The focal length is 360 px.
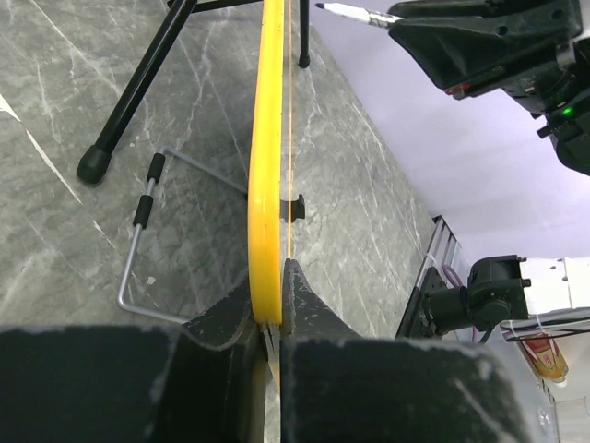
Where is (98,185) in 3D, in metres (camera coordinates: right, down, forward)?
(-0.151, -0.030, 0.277)

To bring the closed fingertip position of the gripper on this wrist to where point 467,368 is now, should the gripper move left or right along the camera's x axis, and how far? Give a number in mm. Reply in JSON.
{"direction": "right", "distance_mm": 22}

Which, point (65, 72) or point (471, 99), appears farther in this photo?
point (471, 99)

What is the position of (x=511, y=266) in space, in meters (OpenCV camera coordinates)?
(0.299, 0.058, 0.492)

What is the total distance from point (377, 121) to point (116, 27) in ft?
1.785

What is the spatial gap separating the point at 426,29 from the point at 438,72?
1.81 inches

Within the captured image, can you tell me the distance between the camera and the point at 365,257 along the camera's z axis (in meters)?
0.515

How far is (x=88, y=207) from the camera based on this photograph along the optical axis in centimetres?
26.6

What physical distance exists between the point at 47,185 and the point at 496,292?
1.676ft

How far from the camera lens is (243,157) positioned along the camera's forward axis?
412 millimetres

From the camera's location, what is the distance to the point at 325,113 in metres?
0.599

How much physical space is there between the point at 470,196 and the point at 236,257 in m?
0.593

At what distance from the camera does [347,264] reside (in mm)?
474

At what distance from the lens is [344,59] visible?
74.5 cm

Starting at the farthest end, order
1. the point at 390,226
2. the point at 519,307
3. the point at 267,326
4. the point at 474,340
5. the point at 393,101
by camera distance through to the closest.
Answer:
1. the point at 393,101
2. the point at 474,340
3. the point at 390,226
4. the point at 519,307
5. the point at 267,326

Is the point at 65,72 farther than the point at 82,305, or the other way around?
the point at 65,72

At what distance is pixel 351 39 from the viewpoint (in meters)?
0.723

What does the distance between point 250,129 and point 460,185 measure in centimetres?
50.9

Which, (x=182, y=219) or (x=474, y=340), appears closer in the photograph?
(x=182, y=219)

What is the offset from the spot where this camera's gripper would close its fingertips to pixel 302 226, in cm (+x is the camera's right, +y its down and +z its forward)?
(1.7, -1.4, 28.9)

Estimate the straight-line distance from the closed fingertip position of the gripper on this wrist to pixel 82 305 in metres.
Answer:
0.166

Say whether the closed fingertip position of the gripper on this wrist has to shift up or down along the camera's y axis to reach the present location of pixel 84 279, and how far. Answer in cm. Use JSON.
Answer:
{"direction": "down", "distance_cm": 2.0}

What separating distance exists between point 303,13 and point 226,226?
326 millimetres

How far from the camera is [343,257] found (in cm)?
47.6

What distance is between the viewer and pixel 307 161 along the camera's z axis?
1.644 ft

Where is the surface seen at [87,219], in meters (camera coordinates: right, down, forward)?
(-0.151, -0.003, 0.262)

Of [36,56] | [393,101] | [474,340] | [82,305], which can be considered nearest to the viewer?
[82,305]
